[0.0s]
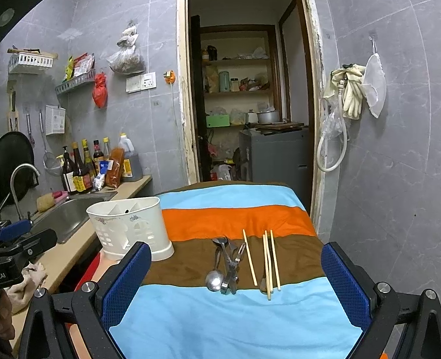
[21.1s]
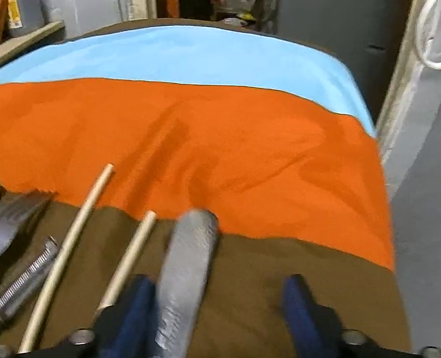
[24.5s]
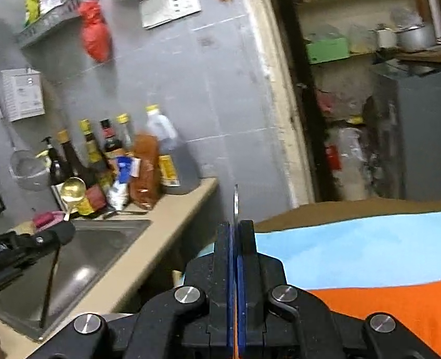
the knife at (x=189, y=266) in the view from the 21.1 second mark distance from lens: 12.1 centimetres
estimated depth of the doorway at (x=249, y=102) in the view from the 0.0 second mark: 222.8 centimetres
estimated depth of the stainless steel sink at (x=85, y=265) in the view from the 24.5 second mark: 67.3 centimetres
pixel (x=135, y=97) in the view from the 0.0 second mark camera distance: 94.0 centimetres
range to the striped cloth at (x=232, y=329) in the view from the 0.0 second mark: 22.5 centimetres
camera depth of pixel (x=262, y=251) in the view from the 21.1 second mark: 13.8 centimetres
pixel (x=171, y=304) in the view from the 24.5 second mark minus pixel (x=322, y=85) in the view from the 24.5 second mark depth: -186.6 centimetres
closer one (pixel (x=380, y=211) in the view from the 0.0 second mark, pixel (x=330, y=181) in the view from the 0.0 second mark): pixel (x=380, y=211) in the view from the 0.0 second mark
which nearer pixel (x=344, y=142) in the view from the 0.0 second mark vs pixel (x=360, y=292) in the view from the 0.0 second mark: pixel (x=360, y=292) in the view from the 0.0 second mark
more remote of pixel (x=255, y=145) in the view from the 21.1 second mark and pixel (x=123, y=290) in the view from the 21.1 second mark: pixel (x=255, y=145) in the view from the 21.1 second mark
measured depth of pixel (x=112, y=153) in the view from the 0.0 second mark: 95.2 centimetres
